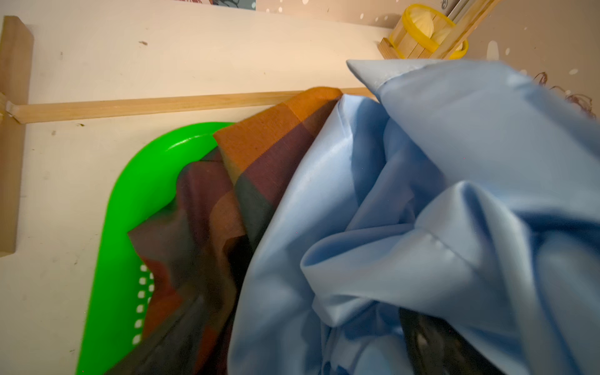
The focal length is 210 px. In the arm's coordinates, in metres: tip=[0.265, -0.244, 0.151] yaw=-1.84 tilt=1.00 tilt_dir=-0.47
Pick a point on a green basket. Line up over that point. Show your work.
Green basket: pixel (144, 186)
Where the gripper would land: (259, 305)
Error right in the picture ≈ -0.098 m
Error up in the picture ≈ 0.069 m
Picture right, in the arm's axes = (cos(yaw), sin(yaw)) = (cos(-1.84), sin(-1.84)) = (-0.266, -0.964)
Picture up, in the arm's axes = (-sin(yaw), cos(yaw)) = (0.964, -0.266)
Move = error right * picture right + error up * picture up = -0.098 * (-0.266, -0.964) + 0.069 * (0.964, -0.266) = (0.093, 0.076) m
Target = tip + move = (0.265, -0.244) + (0.093, 0.076) = (0.358, -0.168) m
Length of the move = sqrt(0.093^2 + 0.076^2) = 0.120 m
Lined up already (within 0.02 m)? 0.120 >= 0.02, so no
